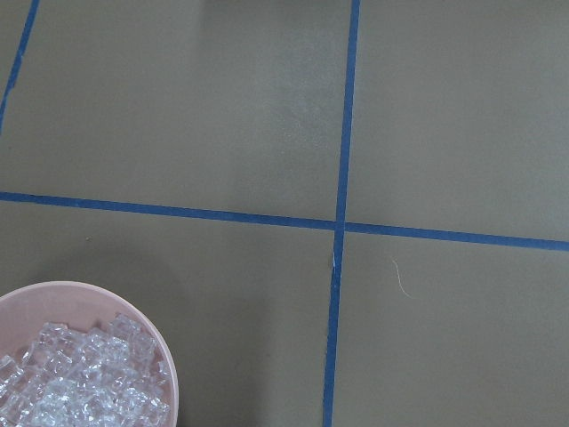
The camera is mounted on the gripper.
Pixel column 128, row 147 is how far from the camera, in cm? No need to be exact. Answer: 47
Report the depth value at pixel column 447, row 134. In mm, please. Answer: 472
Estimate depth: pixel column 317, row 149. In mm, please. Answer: 469
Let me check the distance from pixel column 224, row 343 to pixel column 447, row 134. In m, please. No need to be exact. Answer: 0.34
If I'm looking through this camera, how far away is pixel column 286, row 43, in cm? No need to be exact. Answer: 50
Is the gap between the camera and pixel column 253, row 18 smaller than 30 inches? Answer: yep
